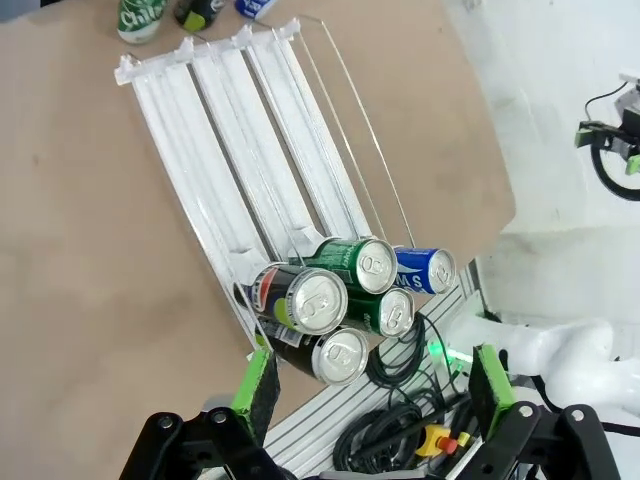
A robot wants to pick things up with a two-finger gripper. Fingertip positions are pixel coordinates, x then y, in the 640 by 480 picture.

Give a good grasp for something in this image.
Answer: [[239, 26], [244, 50]]

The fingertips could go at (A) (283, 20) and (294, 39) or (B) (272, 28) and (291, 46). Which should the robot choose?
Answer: A

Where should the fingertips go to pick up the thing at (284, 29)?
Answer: [[281, 19], [295, 41]]

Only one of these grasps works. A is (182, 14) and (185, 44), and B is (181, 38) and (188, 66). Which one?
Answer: B

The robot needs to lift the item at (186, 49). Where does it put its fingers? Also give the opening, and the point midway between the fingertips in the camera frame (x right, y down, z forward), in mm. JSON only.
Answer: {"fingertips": [[180, 36], [182, 68]], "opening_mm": 44, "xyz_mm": [-156, -218, 351]}

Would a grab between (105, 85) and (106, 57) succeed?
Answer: No

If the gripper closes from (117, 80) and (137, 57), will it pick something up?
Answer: Yes

